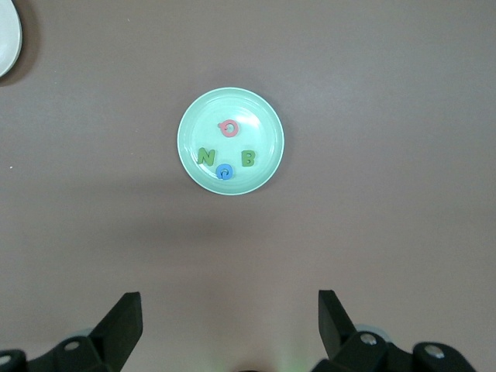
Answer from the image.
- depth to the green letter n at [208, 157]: 23 inches.
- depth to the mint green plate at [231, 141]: 23 inches.
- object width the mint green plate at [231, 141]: 8 inches.
